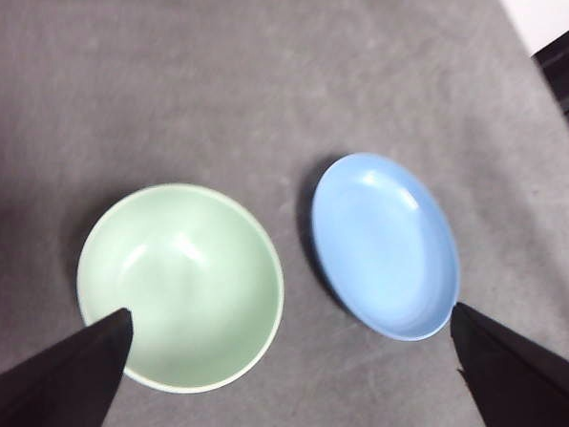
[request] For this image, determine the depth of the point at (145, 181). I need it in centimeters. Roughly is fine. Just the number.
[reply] 36
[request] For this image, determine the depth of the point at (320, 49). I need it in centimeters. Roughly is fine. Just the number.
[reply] 55
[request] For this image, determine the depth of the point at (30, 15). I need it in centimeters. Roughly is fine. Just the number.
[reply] 36
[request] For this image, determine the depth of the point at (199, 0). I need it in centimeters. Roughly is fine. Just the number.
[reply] 47
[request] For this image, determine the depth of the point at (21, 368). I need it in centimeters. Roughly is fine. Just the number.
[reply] 9
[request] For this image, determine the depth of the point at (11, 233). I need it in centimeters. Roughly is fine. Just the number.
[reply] 29
